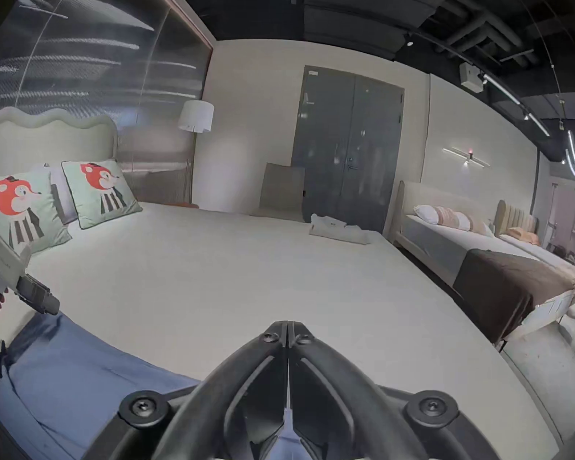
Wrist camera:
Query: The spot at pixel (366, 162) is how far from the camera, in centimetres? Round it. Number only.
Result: 258
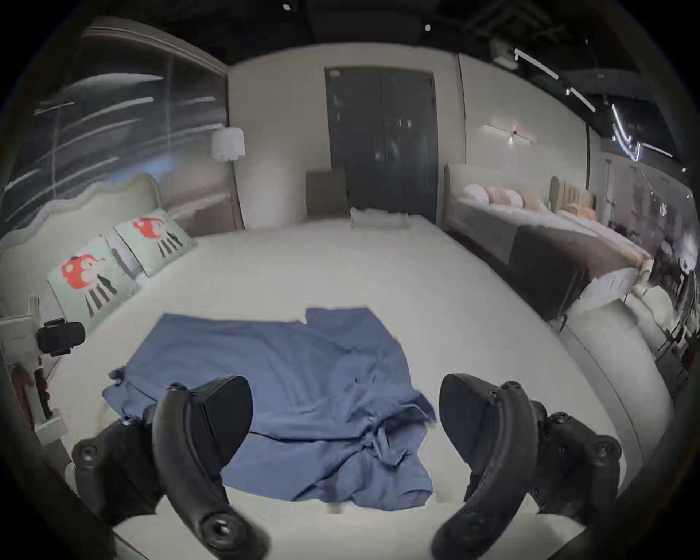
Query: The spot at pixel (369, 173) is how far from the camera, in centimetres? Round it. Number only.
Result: 250
